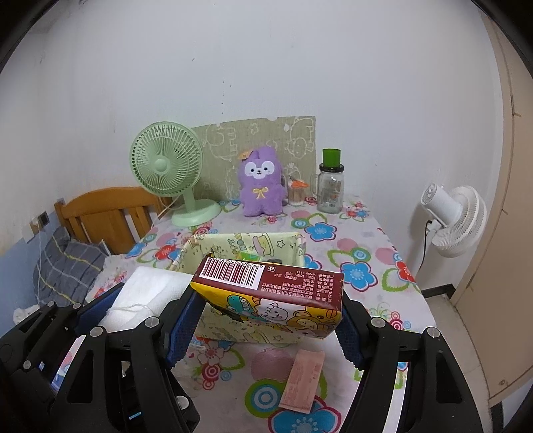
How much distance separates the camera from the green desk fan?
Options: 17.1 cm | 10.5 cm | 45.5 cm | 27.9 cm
45.5 cm
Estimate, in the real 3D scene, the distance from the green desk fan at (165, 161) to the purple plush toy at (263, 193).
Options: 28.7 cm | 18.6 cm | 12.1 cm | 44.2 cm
28.7 cm
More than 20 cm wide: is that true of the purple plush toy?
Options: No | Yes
No
